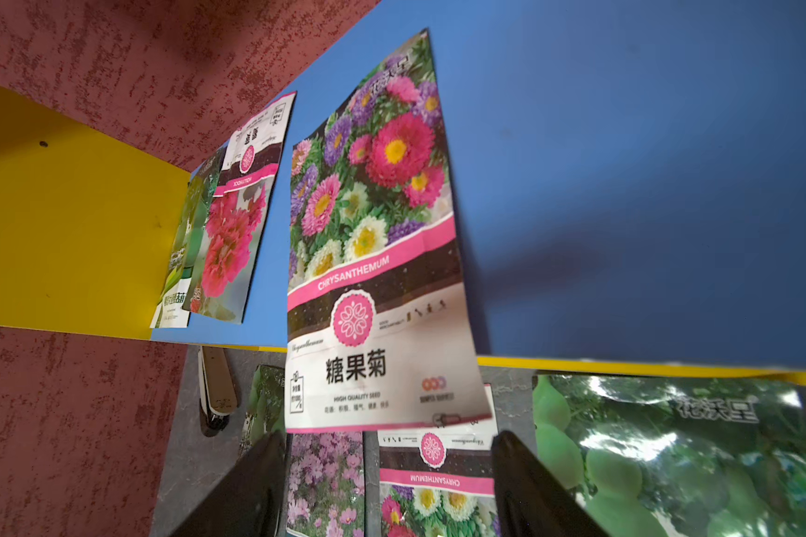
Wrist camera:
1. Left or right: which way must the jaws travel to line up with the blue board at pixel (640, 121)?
Right.
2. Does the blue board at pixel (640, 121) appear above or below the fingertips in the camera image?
Above.
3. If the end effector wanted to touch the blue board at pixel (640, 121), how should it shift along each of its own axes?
Right 0.072 m, then up 0.084 m, then forward 0.034 m.
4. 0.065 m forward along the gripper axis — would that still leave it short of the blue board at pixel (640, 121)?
No.
